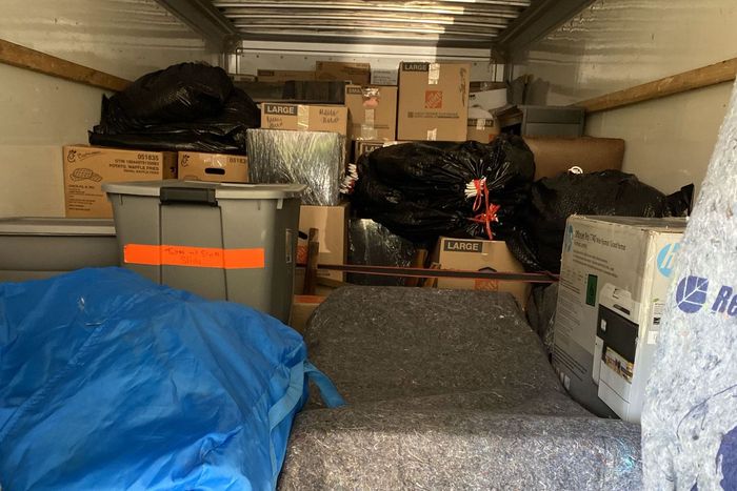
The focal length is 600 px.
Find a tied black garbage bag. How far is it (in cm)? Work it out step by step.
Pixel: (584, 202)
Edges: (506, 238), (692, 185)
Apparent span = √((692 − 506)² + (238 − 185)²) = 193 px
True span ≈ 75.0 cm
Depth = focal length × true span ÷ apparent span = 600 × 75.0 ÷ 193 = 233.2 cm
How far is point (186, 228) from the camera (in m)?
1.755
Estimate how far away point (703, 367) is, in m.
1.002
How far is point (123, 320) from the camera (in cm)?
117.5
